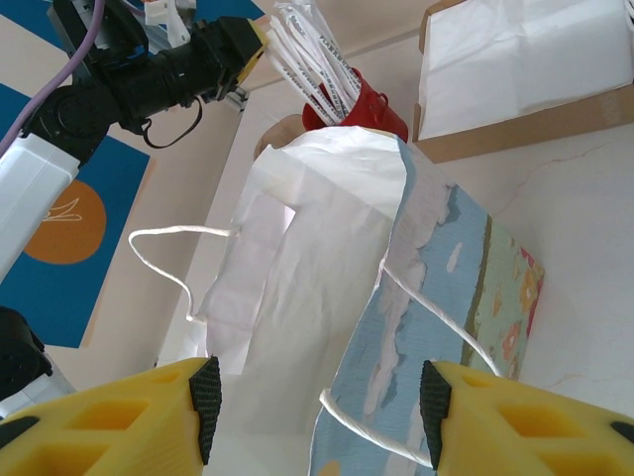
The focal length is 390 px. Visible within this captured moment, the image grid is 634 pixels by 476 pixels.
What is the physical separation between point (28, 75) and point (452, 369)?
0.850 m

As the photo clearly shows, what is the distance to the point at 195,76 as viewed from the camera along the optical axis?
0.442 m

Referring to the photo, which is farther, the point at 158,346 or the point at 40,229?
the point at 158,346

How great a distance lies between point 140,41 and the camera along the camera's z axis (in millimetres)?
400

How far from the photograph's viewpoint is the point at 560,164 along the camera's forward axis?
39.3 cm

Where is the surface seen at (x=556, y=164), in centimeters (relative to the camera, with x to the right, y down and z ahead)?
(24.8, -7.6, 39.6)

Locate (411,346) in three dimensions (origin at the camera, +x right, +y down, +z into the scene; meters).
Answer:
(0.057, 0.064, 0.228)

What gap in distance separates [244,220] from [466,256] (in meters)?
0.157

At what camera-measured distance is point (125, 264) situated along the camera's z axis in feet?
2.654

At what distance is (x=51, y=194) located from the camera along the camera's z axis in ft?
1.240

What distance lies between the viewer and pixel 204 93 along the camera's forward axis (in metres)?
0.475

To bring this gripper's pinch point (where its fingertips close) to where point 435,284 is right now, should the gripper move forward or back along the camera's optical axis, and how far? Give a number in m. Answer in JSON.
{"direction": "forward", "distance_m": 0.140}

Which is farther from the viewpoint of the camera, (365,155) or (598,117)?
(598,117)

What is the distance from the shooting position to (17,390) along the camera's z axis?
381mm

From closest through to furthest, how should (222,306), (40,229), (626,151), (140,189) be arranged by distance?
(222,306) → (626,151) → (40,229) → (140,189)

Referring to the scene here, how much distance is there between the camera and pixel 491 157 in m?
0.447

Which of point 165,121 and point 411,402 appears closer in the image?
point 411,402

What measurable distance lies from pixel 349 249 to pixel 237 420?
0.164 metres

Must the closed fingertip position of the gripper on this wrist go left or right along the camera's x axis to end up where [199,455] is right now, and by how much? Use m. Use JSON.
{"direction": "left", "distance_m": 0.026}

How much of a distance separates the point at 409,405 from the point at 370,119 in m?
0.349

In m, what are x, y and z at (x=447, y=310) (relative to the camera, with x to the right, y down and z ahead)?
(0.083, 0.046, 0.245)

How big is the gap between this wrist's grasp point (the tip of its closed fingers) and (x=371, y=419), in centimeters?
13.9

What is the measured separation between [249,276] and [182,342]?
0.524m

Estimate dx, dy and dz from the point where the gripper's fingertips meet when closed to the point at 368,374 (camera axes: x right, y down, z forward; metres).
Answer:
(0.027, 0.038, 0.111)

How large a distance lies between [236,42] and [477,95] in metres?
0.282

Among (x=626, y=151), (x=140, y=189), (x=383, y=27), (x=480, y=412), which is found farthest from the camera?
(x=140, y=189)

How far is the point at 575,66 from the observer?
0.370 meters
